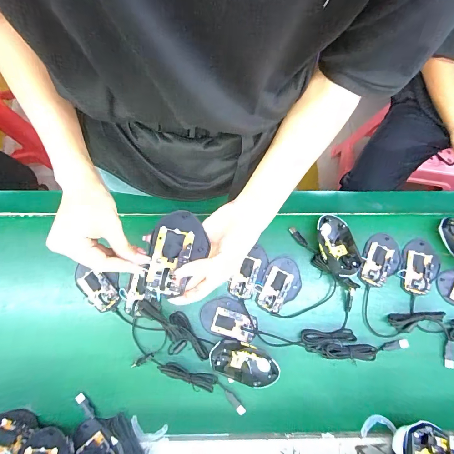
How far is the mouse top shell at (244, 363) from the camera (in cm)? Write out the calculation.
Endpoints: (210, 351), (279, 376)
Physical size ≈ 13.1 cm
Size in pixels = √((279 − 210)² + (376 − 351)²) = 73 px
Focal length ≈ 280 px
Distance = focal length × physical size / size in pixels = 280 × 13.1 / 73 = 50.2 cm
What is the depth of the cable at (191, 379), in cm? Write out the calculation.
Endpoints: (136, 359), (246, 409)
Physical size ≈ 21.5 cm
Size in pixels = √((246 − 136)² + (409 − 359)²) = 121 px
Distance = focal length × physical size / size in pixels = 280 × 21.5 / 121 = 49.8 cm
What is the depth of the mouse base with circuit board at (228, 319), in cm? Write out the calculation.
Endpoints: (200, 320), (256, 320)
Physical size ≈ 10.7 cm
Size in pixels = 256 − 200 = 56 px
Distance = focal length × physical size / size in pixels = 280 × 10.7 / 56 = 53.5 cm
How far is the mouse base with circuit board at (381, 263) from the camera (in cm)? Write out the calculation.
Endpoints: (379, 233), (379, 287)
Physical size ≈ 10.7 cm
Size in pixels = 287 − 233 = 54 px
Distance = focal length × physical size / size in pixels = 280 × 10.7 / 54 = 55.5 cm
